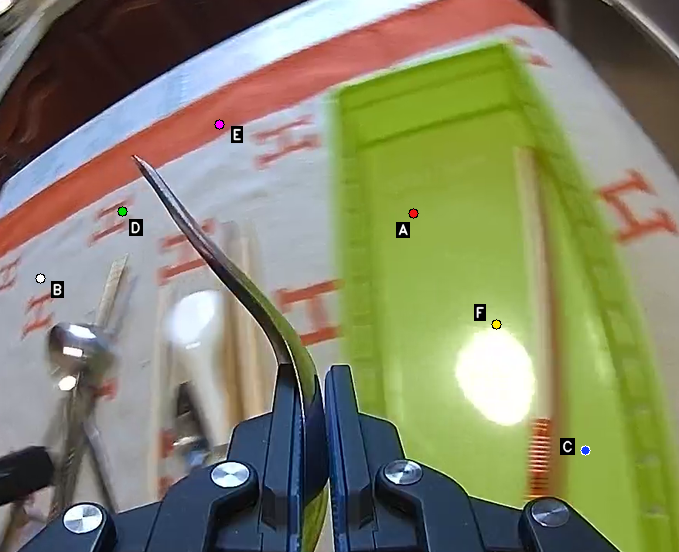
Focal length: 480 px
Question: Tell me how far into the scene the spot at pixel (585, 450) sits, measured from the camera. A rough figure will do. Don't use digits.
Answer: One hundred seventy-four millimetres.

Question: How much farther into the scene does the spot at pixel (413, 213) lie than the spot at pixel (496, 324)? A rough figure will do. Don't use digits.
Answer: Fifty millimetres.

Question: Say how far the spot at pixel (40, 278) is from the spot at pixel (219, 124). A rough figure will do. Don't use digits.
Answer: Two hundred thirty-two millimetres.

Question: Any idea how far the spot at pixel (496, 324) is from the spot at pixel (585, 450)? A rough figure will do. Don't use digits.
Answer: Seventy-five millimetres.

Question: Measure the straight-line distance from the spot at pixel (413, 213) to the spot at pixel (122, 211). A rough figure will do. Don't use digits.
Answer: Two hundred sixty-five millimetres.

